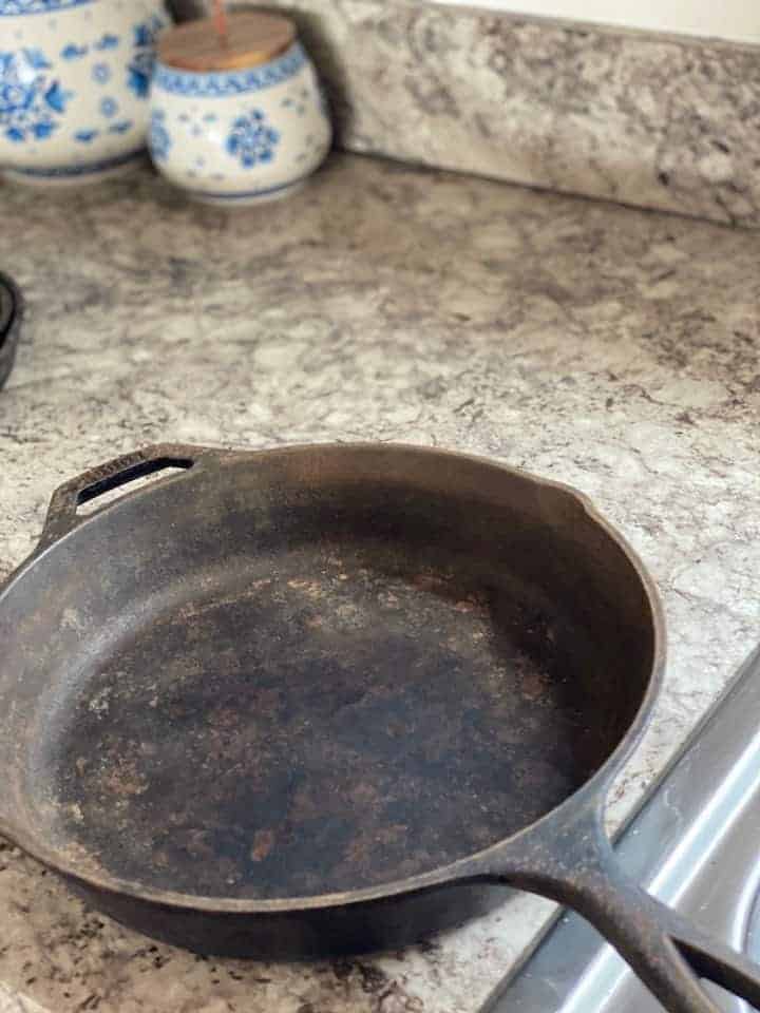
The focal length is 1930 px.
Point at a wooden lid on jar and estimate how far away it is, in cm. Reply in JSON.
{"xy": [229, 48], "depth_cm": 127.6}
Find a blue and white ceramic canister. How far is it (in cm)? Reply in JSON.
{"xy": [238, 114], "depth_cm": 127.1}
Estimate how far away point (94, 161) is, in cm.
136.9
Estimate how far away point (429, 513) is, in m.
0.97
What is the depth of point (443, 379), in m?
1.12
